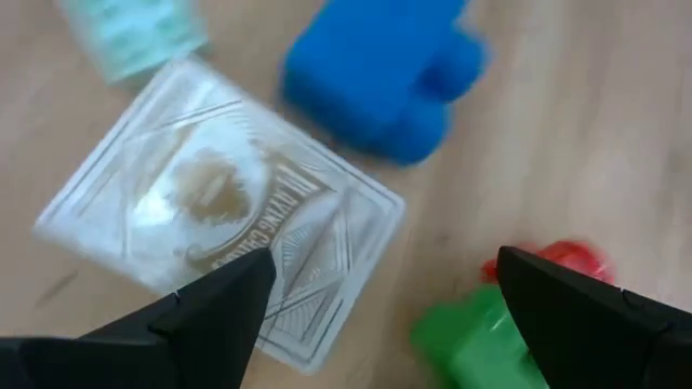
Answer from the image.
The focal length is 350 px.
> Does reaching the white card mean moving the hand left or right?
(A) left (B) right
A
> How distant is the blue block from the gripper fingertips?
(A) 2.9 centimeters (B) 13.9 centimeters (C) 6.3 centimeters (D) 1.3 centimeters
C
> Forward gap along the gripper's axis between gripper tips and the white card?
0.8 centimeters
